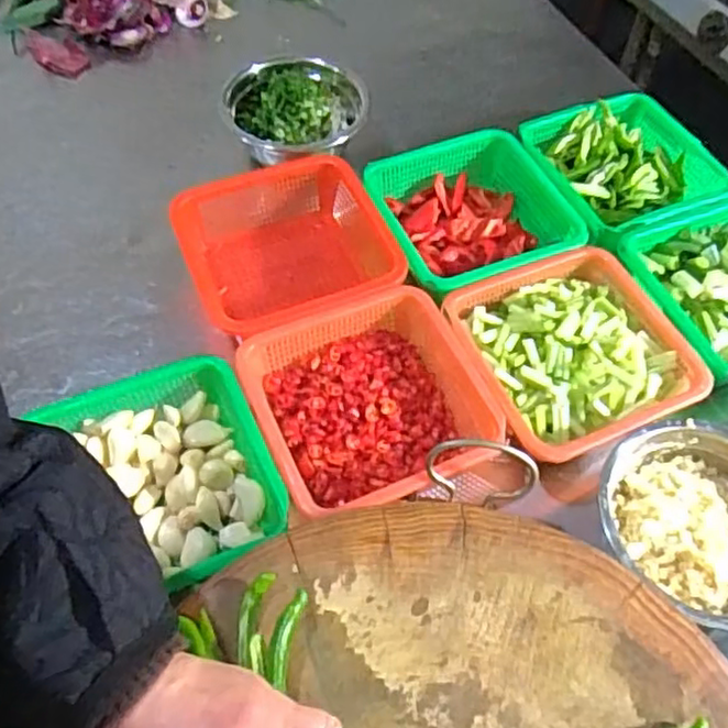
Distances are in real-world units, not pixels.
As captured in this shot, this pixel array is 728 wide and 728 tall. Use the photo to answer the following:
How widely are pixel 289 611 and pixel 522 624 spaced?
0.477 feet

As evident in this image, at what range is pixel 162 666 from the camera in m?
0.352

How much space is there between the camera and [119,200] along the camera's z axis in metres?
0.746

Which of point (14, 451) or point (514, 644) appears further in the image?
point (514, 644)

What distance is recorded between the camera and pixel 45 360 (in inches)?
24.89

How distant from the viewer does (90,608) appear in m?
0.339

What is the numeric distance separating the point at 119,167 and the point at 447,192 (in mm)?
354

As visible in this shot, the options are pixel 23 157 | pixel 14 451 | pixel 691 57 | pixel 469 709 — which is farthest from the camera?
pixel 691 57

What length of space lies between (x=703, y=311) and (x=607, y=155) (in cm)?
20.2

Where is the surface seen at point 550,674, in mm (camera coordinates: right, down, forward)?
(113, 188, 435)

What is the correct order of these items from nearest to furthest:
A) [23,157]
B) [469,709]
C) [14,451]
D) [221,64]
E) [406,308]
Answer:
[14,451] → [469,709] → [406,308] → [23,157] → [221,64]

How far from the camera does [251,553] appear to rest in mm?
470

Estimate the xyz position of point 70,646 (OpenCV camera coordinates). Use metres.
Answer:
(-0.136, 0.131, 0.335)

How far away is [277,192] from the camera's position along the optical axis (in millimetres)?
704

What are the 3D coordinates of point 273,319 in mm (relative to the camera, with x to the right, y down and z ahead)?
(-74, -36, 588)

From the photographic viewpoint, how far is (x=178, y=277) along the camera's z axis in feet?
2.240

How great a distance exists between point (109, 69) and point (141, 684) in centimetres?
75.2

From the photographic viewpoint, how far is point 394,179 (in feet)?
2.354

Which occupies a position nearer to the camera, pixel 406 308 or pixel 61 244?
pixel 406 308

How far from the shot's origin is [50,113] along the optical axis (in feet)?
2.681

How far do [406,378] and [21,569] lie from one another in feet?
1.139

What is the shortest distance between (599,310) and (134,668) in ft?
1.495

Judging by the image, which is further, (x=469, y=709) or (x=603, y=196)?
(x=603, y=196)
